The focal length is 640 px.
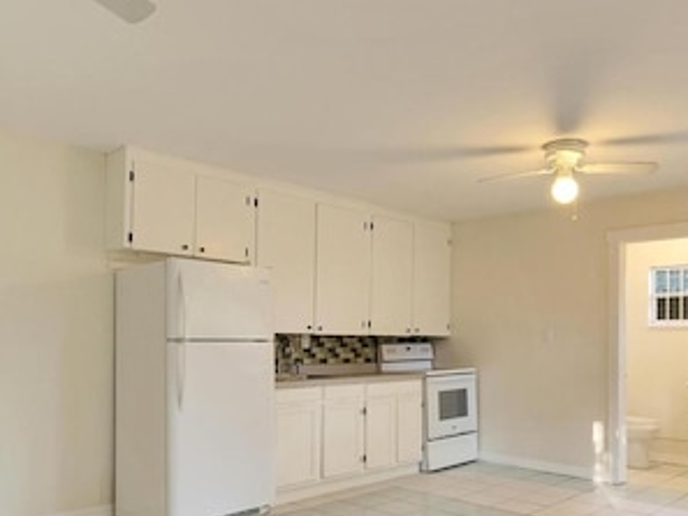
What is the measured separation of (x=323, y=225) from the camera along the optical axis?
5232mm

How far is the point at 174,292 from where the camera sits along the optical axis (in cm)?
388

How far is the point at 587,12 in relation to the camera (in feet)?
7.71

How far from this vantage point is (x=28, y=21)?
8.53ft

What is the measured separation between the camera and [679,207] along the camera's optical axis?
480cm

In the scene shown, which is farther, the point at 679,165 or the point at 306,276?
the point at 306,276

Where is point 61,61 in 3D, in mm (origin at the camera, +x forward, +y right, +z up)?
(2958, -1201, 827)

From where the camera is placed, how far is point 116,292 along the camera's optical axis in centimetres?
430

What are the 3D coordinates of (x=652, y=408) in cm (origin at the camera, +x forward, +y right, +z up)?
(602, 308, -151)

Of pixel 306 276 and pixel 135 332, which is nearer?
pixel 135 332

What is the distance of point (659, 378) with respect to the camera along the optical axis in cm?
602

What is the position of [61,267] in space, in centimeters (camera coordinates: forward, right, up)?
(410, -173, -8)

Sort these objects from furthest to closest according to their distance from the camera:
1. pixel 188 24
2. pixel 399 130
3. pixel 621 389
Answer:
pixel 621 389 > pixel 399 130 > pixel 188 24

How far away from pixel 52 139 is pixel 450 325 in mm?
3835

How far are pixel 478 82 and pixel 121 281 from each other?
2606 mm

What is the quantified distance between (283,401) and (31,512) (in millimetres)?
1687

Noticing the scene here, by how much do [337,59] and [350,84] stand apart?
0.26 metres

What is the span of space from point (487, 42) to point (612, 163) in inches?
76.5

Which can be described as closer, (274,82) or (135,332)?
(274,82)

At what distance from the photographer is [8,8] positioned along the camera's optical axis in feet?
8.21

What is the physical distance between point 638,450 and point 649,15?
14.5 ft

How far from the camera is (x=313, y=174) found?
4694 mm

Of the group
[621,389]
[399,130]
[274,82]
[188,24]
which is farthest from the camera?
[621,389]
